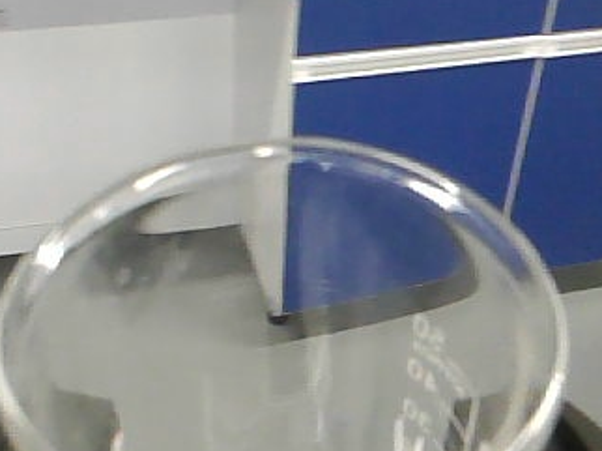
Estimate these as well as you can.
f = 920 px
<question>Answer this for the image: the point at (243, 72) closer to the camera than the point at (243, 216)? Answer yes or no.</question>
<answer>No.</answer>
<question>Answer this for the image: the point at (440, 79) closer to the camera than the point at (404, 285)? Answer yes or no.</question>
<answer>No.</answer>
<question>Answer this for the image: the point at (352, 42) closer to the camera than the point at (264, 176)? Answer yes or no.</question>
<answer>No.</answer>
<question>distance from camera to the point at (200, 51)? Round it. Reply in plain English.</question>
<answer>Estimated at 158 centimetres.</answer>
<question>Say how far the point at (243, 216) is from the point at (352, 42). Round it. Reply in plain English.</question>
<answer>118 centimetres or so.</answer>
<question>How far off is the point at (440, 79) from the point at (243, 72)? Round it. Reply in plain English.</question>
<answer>approx 35 centimetres</answer>
